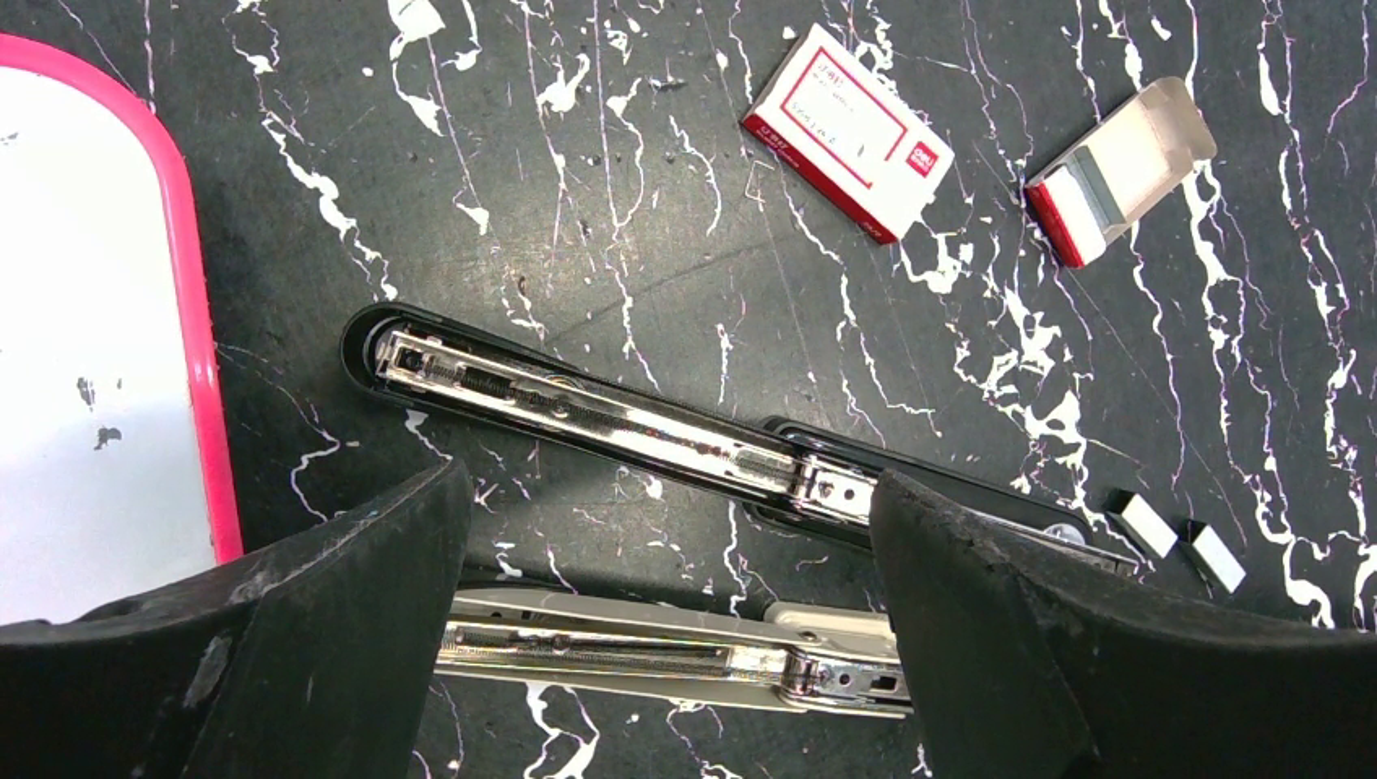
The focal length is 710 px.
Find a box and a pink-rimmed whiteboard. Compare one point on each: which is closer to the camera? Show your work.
Box: at (833, 122), depth: about 23.5 cm
Pink-rimmed whiteboard: at (117, 486), depth: about 14.6 cm
Depths: 14.6 < 23.5
Answer: pink-rimmed whiteboard
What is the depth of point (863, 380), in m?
0.258
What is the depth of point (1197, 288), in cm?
29.9
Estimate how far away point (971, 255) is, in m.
0.267
